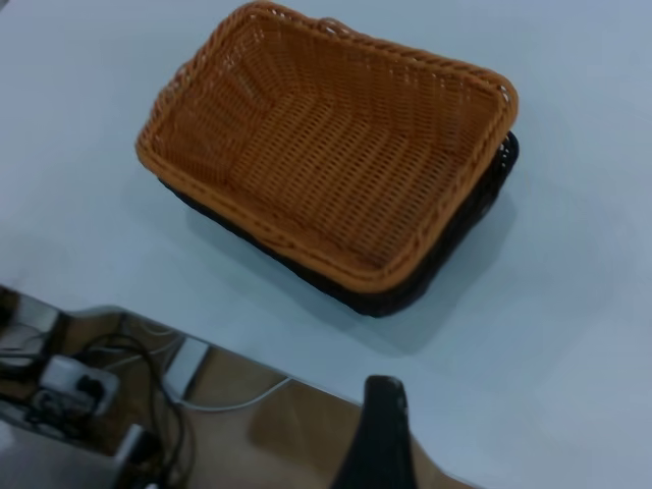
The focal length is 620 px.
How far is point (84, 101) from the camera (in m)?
0.77
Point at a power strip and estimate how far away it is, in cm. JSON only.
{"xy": [70, 392], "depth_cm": 142.7}
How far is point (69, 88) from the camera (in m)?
0.79
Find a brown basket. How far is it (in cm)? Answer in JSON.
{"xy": [337, 153], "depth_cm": 58.8}
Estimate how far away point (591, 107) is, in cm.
61.2
